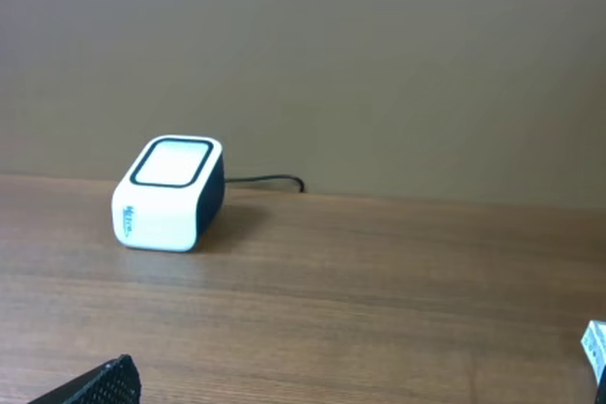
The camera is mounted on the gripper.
Prompt: Right or left: which way to slide the gripper toward the white barcode scanner at pixel 169,195?
Response: left

Prompt: Find the distance between the white barcode scanner at pixel 169,195 and the camera.
Response: around 477 millimetres

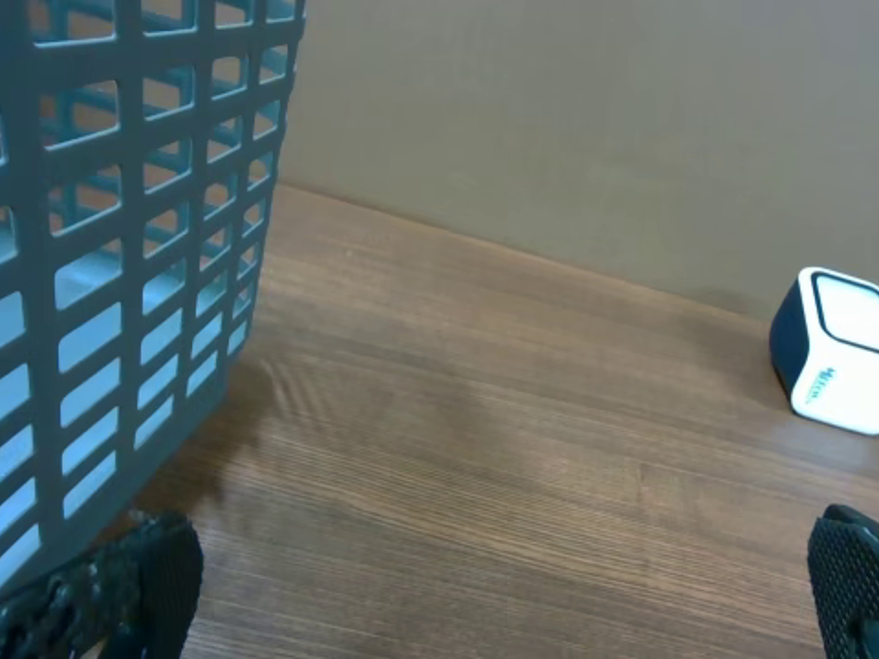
Prompt: Right or left: which way to slide the gripper toward the white barcode scanner at pixel 843,363?
Response: right

Prompt: Find the distance between the white barcode scanner at pixel 843,363 and the camera.
Response: around 455 millimetres

